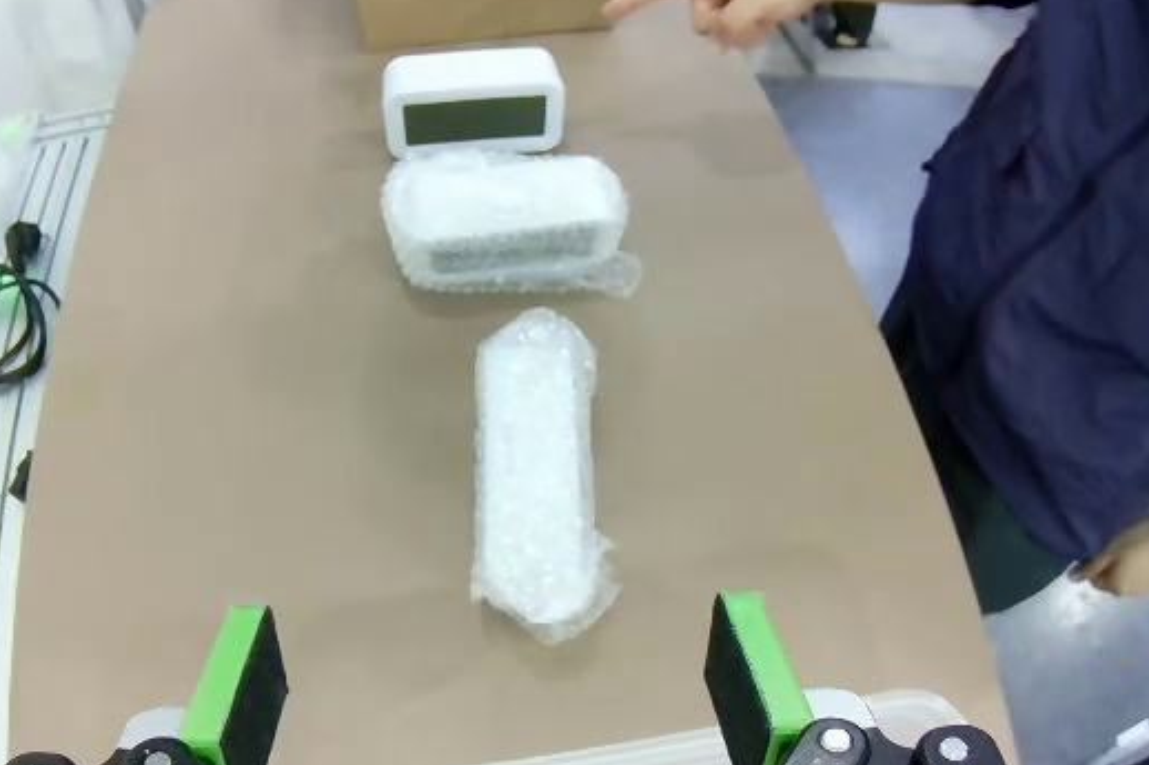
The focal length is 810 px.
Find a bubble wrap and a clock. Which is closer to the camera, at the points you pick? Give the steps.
Bubble wrap: at (542, 573), depth ≈ 36.8 cm
Clock: at (469, 98), depth ≈ 57.4 cm
Comparison: 36.8 < 57.4
Closer to the camera: bubble wrap
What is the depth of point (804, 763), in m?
0.090
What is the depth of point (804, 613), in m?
0.433
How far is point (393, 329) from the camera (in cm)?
53.9
